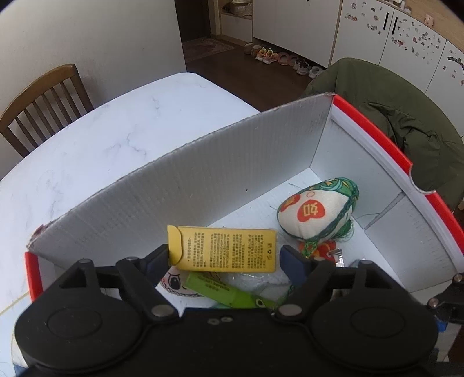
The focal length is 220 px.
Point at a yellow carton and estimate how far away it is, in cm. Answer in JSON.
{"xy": [225, 249], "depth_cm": 13.8}
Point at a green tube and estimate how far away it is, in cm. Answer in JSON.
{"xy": [220, 293], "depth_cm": 15.2}
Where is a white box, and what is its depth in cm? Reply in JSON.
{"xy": [186, 200], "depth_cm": 16.6}
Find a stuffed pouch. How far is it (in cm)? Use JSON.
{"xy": [316, 212], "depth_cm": 15.4}
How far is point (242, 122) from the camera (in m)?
0.14
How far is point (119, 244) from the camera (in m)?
0.16
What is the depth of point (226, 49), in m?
2.08
